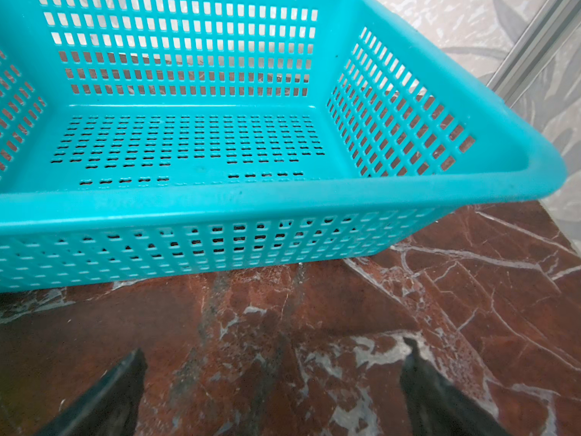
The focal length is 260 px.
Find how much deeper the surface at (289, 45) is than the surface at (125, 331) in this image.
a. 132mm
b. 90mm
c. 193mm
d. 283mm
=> a
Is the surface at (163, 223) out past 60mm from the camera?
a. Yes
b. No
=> a
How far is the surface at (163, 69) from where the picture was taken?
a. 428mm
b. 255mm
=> b
